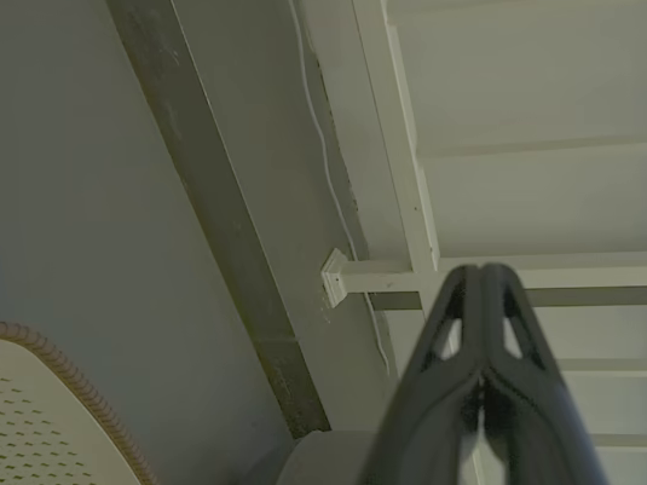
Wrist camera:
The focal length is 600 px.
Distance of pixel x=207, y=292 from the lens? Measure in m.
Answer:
0.815m.
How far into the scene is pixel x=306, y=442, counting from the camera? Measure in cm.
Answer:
79.6cm.
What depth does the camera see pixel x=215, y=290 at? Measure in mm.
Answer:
835mm.
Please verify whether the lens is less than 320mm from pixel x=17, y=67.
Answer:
No.
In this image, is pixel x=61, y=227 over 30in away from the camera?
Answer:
No.
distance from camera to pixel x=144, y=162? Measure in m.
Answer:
0.727m.
